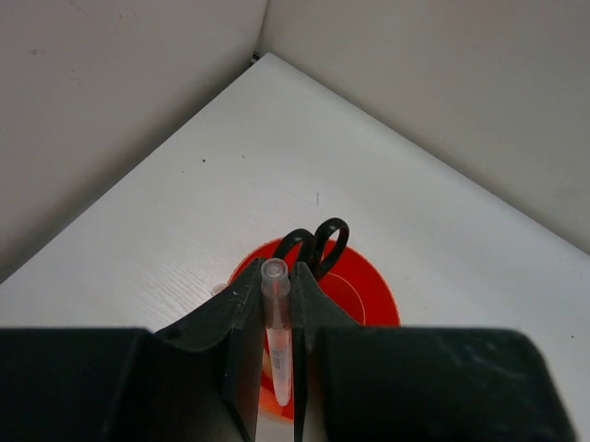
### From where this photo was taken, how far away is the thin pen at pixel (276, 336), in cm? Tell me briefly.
Around 13.8 cm.

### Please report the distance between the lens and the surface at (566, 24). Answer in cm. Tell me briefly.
36.6 cm.

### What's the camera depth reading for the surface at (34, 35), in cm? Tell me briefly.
About 23.7 cm.

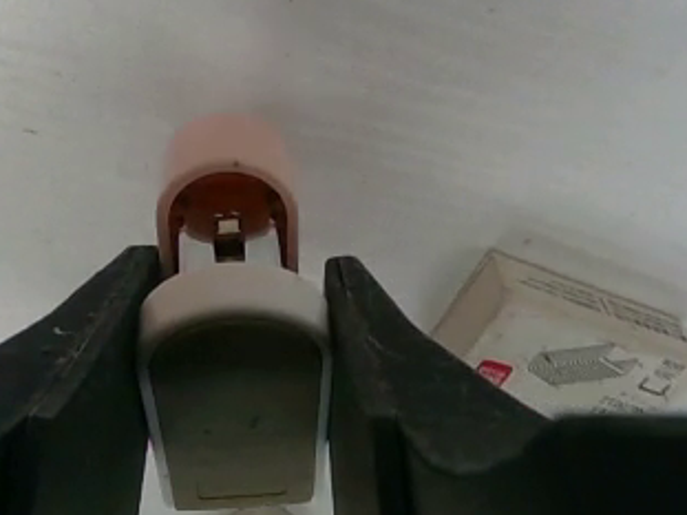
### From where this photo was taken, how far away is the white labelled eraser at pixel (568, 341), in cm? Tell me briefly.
Around 19.2 cm.

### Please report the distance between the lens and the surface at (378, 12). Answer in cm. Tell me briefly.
16.0 cm.

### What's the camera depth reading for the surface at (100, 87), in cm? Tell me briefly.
About 16.1 cm.

